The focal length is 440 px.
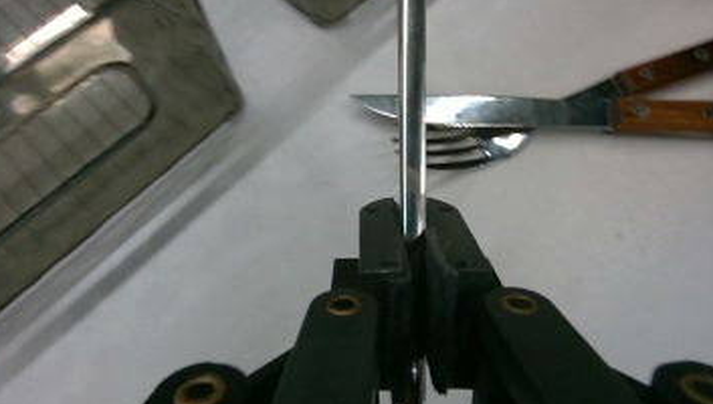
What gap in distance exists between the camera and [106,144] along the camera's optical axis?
0.153m

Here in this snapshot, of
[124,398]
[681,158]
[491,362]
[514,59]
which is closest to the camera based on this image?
[491,362]

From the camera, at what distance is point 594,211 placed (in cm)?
16.9

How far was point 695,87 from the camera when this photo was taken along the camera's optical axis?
0.186m

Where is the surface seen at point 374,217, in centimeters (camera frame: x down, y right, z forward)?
(0.3, 0.4, 9.4)

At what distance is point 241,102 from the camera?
20.0 cm

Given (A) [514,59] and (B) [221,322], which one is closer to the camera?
(B) [221,322]

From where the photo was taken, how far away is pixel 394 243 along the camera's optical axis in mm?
85

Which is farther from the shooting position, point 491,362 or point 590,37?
point 590,37

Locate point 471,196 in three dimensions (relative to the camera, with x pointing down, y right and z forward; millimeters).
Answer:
(-2, 46, 175)

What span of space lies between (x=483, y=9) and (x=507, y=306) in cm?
18.5

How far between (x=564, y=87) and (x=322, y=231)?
12.4cm

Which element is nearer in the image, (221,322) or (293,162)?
(221,322)

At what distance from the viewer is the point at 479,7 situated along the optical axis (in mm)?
213

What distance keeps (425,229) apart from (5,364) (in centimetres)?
16.7

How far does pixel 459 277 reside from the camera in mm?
74

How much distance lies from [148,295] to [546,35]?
8.13 inches

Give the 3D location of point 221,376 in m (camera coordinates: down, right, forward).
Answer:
(0.023, -0.018, 0.059)

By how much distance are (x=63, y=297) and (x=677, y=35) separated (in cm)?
28.7

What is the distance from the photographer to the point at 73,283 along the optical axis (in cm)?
17.2

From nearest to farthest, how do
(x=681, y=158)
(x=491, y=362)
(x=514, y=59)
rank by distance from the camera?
(x=491, y=362) → (x=681, y=158) → (x=514, y=59)

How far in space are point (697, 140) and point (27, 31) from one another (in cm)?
31.5

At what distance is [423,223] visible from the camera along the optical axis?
9.2cm
